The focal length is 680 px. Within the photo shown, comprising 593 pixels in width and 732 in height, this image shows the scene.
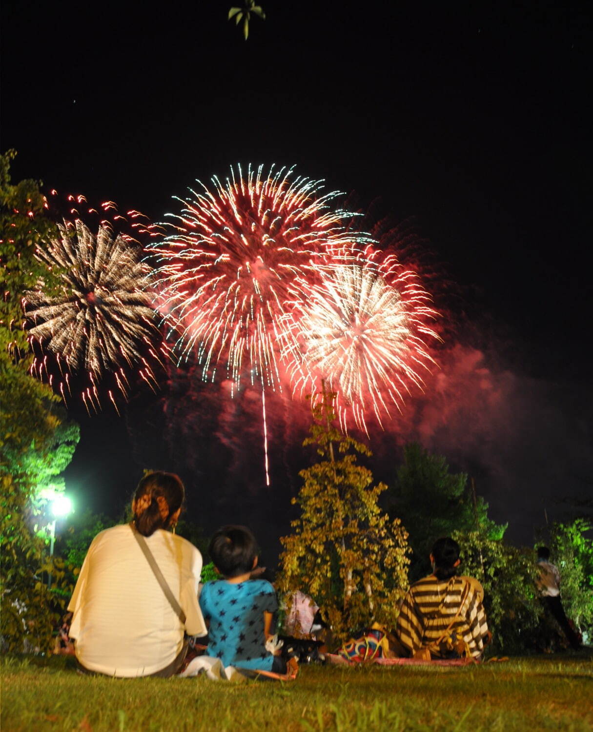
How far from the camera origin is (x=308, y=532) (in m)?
13.0

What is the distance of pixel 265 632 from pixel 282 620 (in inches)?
318

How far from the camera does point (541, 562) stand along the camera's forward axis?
12.6m

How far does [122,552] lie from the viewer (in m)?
5.12

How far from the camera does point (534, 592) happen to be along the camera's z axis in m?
13.9

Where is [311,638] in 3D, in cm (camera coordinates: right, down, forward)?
(25, 471, 1170)

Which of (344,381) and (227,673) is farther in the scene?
(344,381)

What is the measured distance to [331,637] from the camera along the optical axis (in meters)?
12.7

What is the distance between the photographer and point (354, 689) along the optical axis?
4617 millimetres

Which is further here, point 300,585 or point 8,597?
point 300,585

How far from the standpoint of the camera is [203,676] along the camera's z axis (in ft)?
16.9

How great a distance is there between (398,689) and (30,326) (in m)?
16.5

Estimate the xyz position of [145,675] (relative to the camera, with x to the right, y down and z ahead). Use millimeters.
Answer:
(-1113, 2278, 4977)

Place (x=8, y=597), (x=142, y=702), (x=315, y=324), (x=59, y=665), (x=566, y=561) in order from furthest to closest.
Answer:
(x=566, y=561) → (x=315, y=324) → (x=8, y=597) → (x=59, y=665) → (x=142, y=702)

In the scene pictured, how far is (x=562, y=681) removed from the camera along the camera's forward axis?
203 inches

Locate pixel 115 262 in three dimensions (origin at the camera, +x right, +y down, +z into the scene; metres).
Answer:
(-5.08, -2.92, 19.02)

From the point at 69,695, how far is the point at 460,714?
216 centimetres

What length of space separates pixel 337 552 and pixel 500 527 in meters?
42.9

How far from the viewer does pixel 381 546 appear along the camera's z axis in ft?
44.5

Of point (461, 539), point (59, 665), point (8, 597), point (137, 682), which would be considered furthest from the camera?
point (461, 539)

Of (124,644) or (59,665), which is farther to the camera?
(59,665)

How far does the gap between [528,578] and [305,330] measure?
9644 millimetres

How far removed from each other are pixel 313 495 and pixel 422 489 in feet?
111
